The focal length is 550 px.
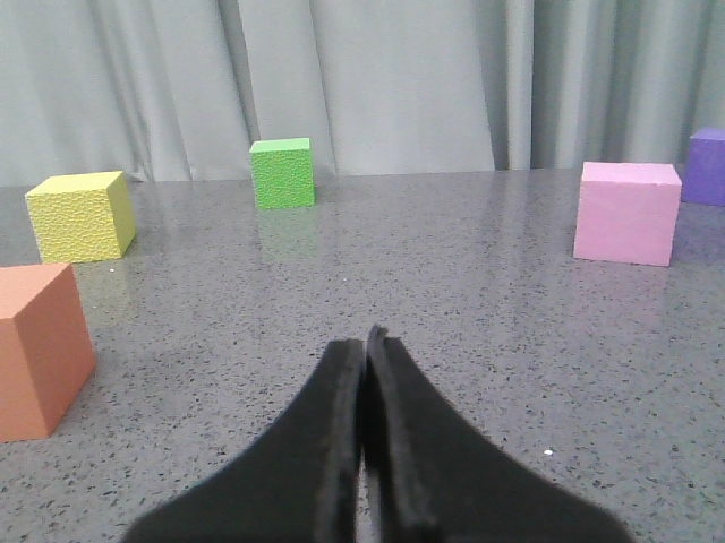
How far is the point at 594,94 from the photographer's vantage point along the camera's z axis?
673 millimetres

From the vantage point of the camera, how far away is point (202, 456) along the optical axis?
0.779 ft

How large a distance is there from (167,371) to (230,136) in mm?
437

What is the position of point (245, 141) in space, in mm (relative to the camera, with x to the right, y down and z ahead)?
(-146, -129, 687)

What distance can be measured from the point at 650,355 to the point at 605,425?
0.226ft

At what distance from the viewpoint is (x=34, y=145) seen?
701mm

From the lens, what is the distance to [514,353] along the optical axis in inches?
11.72

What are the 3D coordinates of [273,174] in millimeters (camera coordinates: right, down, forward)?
(-91, -72, 561)

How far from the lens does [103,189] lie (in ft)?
1.444

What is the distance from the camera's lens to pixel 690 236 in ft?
1.453

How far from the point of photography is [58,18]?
63.8 centimetres

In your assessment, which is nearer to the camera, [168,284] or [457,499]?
[457,499]

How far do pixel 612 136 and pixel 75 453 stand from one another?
2.186 feet

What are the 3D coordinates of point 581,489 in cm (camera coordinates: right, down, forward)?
(8.2, 9.1, 20.9)

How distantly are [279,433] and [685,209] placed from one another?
528 millimetres

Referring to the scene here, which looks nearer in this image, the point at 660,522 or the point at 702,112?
the point at 660,522

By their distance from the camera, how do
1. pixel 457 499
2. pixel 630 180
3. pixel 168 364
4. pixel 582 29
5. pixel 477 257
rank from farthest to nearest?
pixel 582 29 > pixel 477 257 > pixel 630 180 > pixel 168 364 > pixel 457 499

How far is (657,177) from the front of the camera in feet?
1.276

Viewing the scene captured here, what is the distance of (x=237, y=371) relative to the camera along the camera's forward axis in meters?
0.296

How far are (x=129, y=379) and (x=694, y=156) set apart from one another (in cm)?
50.1

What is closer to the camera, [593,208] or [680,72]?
[593,208]

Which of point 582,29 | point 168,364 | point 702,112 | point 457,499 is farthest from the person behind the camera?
point 702,112

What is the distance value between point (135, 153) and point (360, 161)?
287 millimetres
